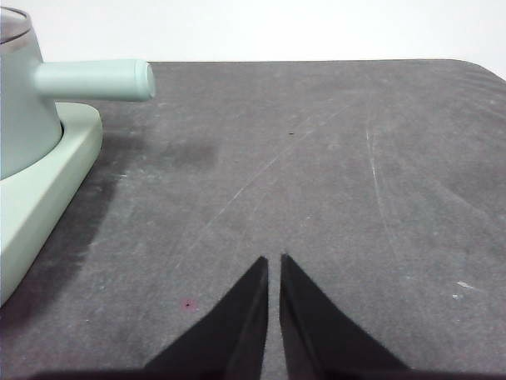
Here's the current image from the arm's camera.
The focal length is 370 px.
Query: End effector frame, image vertical: up or down toward the lid?
Result: up
Query: Going 80 mm along the direction the fingers point: short of the lid still?
Result: yes
Query: Exercise: find the lateral displacement from the fingertips to the lid.
Result: left 187 mm
